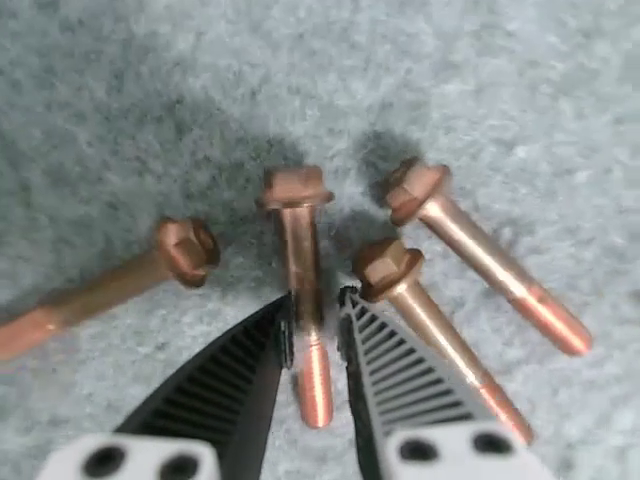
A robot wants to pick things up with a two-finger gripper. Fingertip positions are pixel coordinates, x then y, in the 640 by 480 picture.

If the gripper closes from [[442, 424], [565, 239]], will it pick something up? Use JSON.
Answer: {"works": true}

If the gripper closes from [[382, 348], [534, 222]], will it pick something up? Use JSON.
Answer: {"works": true}

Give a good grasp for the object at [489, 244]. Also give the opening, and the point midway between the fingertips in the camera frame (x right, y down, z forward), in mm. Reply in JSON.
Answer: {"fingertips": [[403, 367], [540, 230]], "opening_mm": 55, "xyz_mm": [43, 17, 129]}

